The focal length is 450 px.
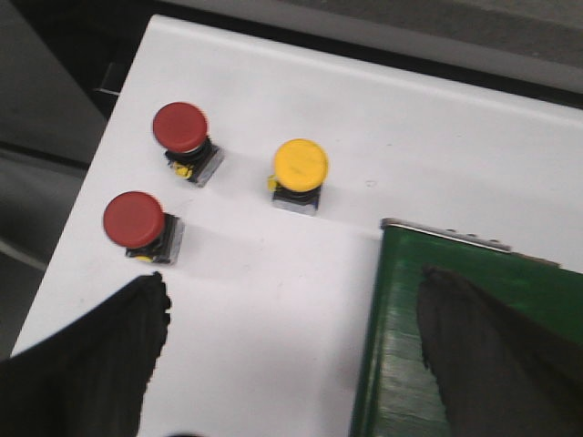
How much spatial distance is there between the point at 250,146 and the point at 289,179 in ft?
0.324

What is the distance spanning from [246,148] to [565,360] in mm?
331

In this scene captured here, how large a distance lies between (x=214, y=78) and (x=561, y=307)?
0.320 metres

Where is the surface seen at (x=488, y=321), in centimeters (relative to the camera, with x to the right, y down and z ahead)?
(3.7, 2.3, 8.4)

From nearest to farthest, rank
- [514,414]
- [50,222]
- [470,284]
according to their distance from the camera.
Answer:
1. [514,414]
2. [470,284]
3. [50,222]

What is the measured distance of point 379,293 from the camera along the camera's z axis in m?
0.283

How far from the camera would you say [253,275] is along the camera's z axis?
1.146ft

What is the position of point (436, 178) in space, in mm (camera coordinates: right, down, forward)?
(122, -16, 377)

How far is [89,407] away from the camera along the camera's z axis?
0.076 metres

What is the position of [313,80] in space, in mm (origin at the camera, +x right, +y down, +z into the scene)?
(19, -107, 405)

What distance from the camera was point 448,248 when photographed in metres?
0.289

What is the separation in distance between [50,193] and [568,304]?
1.148 m

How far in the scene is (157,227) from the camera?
0.939 feet

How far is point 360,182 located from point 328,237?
2.16 inches

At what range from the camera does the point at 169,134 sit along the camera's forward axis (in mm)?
305

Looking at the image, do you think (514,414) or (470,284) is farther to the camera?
(470,284)

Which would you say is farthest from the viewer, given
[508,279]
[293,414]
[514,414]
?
[293,414]

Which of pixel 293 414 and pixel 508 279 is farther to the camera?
pixel 293 414

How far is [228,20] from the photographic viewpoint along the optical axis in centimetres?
42.2

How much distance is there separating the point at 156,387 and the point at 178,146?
0.174 meters

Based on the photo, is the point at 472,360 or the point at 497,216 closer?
the point at 472,360

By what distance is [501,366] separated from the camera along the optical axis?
0.260ft

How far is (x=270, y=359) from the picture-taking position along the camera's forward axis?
33.0 cm
